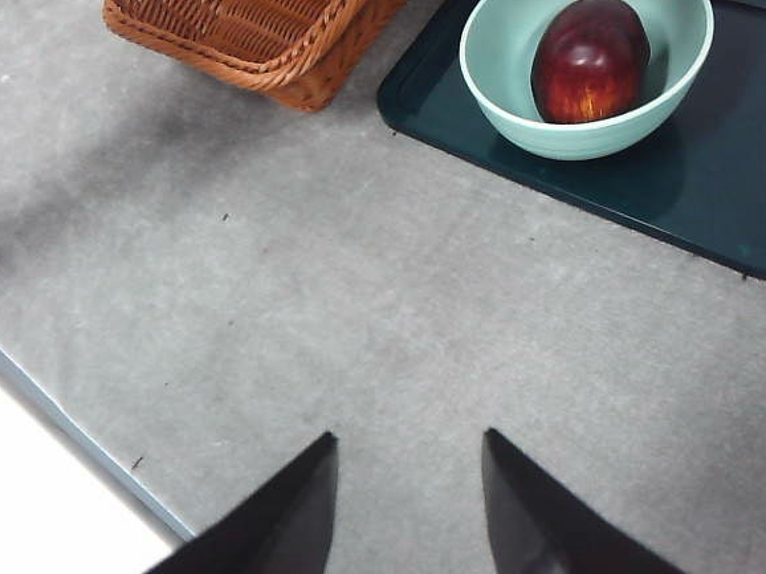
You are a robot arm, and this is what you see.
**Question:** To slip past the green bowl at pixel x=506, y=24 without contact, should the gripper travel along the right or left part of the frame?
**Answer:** left

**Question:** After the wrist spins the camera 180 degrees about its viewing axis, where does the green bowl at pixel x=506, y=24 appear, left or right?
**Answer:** left

